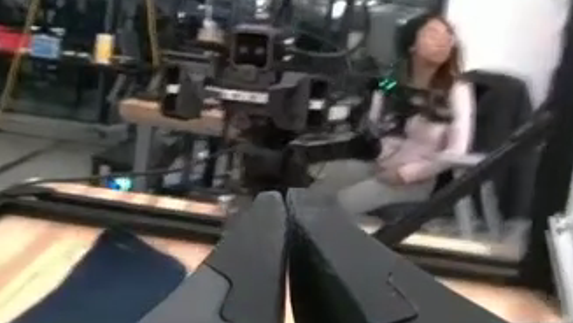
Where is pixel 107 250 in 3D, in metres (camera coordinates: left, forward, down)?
(0.209, 0.652, 0.103)

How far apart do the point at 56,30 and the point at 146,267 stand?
4.290 meters

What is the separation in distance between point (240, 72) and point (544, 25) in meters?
3.857

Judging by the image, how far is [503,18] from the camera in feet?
13.346

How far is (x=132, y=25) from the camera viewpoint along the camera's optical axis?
4380 mm

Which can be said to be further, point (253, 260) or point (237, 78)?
point (237, 78)

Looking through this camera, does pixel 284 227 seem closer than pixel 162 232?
Yes

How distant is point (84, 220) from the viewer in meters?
0.778

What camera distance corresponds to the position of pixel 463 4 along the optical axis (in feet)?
13.718

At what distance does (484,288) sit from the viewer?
801 mm

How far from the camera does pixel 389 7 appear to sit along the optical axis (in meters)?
4.414

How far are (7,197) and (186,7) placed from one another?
12.859ft

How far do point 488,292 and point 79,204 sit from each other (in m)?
0.576

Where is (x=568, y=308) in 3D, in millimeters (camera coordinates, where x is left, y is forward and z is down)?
(-340, 739, 176)

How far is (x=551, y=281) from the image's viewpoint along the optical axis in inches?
31.67

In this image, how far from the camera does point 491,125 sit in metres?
2.614

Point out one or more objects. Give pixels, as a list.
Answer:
- seated person [421,139]

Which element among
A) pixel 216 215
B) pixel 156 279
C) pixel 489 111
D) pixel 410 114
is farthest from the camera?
pixel 489 111
